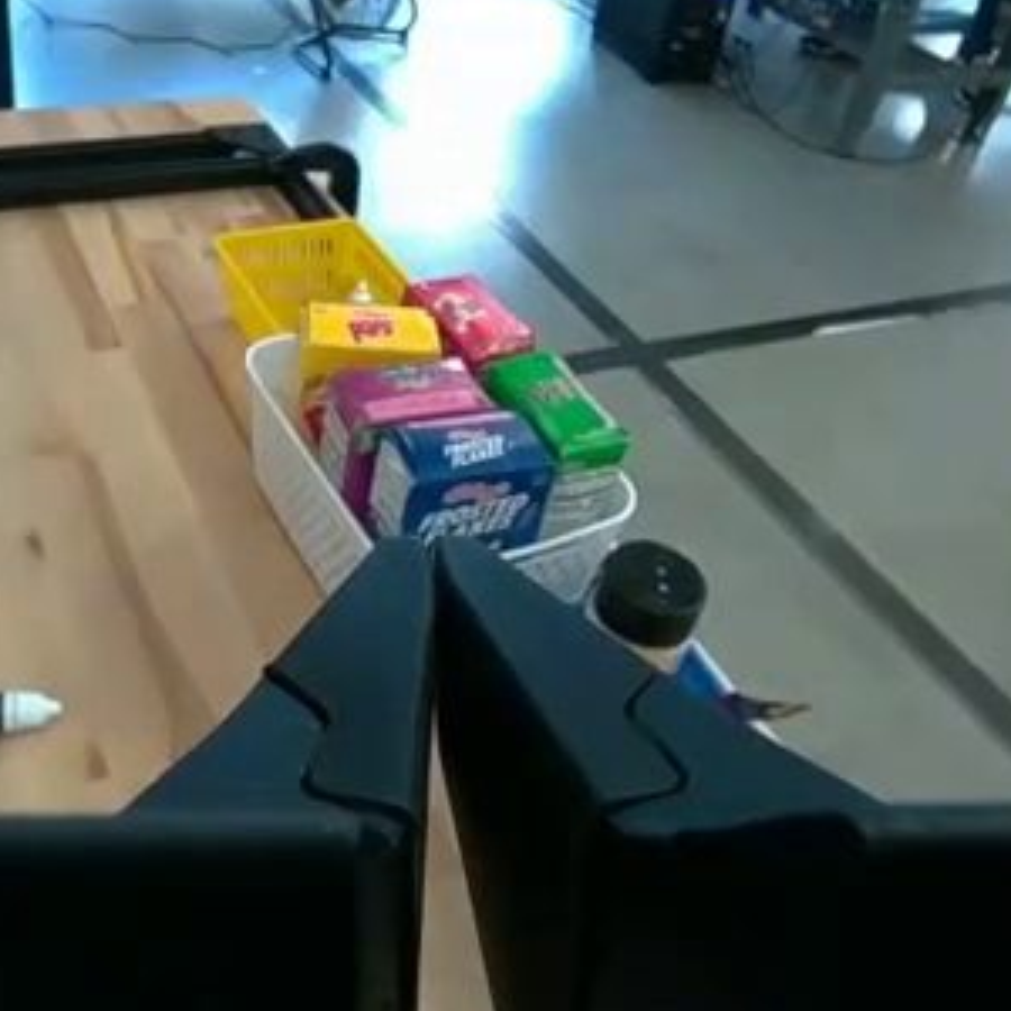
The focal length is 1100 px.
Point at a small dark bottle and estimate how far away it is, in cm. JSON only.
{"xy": [648, 594], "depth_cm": 46.0}
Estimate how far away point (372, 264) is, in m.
0.772
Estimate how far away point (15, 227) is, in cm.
84.6
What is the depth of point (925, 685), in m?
1.691
